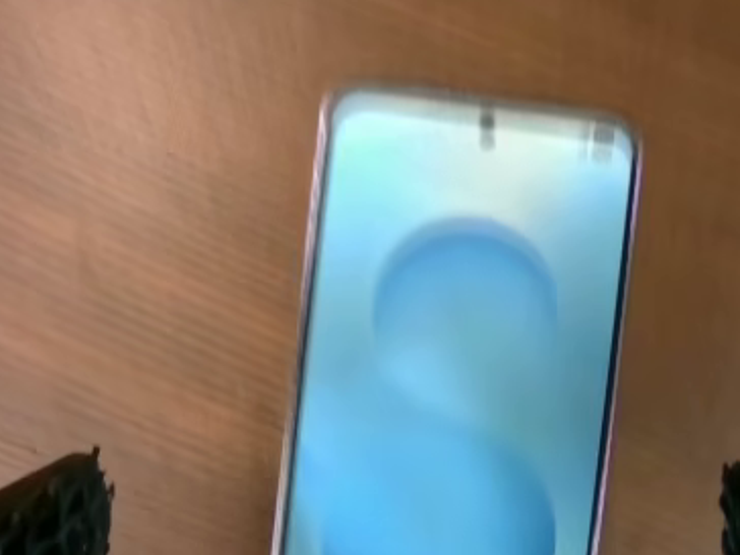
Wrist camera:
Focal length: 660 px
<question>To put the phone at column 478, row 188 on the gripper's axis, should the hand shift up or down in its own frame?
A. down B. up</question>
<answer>B. up</answer>
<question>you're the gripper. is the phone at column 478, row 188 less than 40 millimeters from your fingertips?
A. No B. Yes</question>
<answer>A. No</answer>
